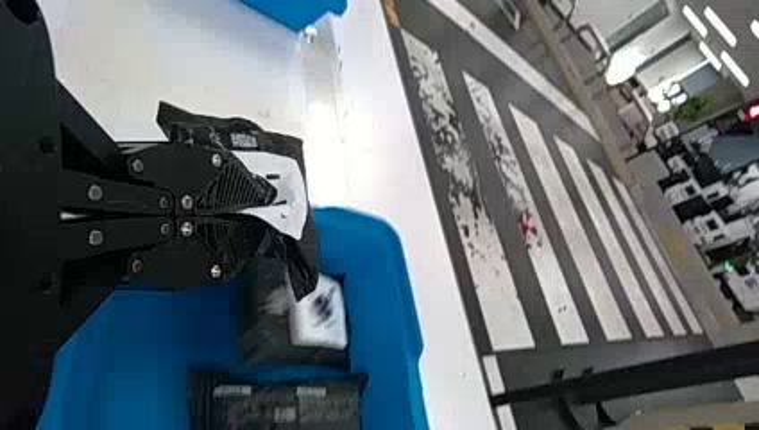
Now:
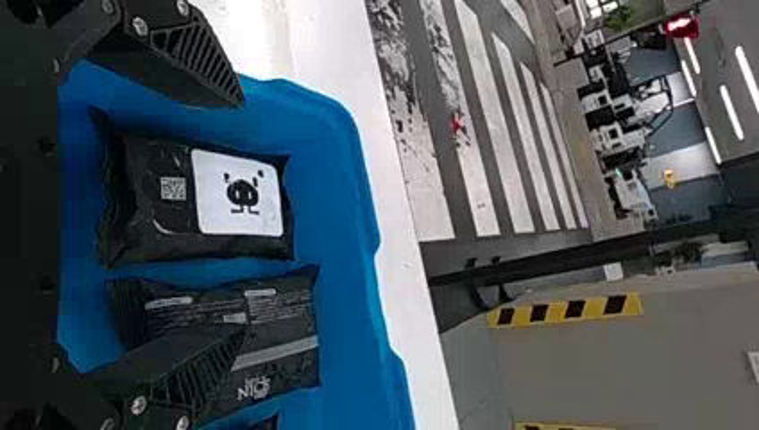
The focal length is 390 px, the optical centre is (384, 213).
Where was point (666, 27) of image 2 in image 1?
[748, 113]
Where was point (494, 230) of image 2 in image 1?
[582, 337]
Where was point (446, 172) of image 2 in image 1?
[519, 275]
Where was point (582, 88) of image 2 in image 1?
[663, 180]
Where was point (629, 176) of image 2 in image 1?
[744, 271]
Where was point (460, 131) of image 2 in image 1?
[530, 232]
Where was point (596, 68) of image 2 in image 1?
[676, 159]
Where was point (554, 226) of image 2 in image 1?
[655, 332]
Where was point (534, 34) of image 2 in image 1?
[599, 134]
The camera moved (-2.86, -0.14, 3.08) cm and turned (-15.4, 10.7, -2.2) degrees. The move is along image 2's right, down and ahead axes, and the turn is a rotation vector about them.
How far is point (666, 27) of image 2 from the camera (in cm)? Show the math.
Same point in image 1: (748, 113)
Lens distortion: small
Corrected for the turn = (748, 113) rotated by (15.4, -10.7, 2.2) degrees = (663, 27)
Parallax in x = 663 - 666 = -3 px, too small to triangulate
Depth by eye ≈ 515.2 cm
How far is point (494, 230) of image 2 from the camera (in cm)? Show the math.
Same point in image 1: (582, 337)
Lens distortion: small
Corrected for the turn = (582, 337) rotated by (15.4, -10.7, 2.2) degrees = (488, 229)
Parallax in x = 488 - 494 = -6 px, too small to triangulate
Depth by eye ≈ 275.5 cm
